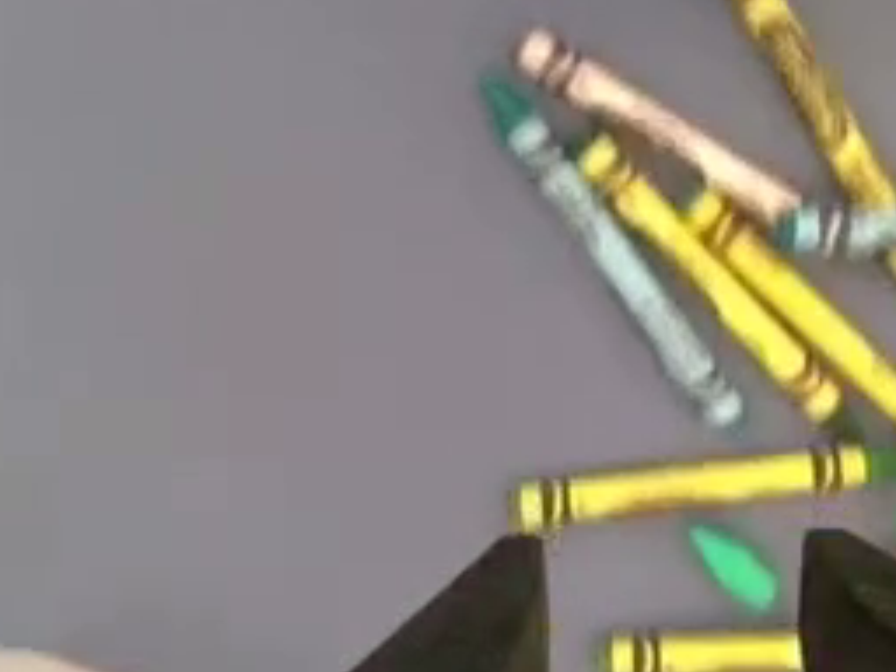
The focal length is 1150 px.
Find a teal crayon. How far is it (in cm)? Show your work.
Position in the image: (684, 355)
Opposite edges: (483, 77), (734, 426)
Size in the image = √((734 − 483)² + (426 − 77)²) = 430 px
Real size ≈ 9.1 cm
Distance = focal length × real size ÷ size in the image = 1150 × 9.1 ÷ 430 = 24.3 cm
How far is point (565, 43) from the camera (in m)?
0.235
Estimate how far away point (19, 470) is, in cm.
25.6
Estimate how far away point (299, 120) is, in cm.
23.9
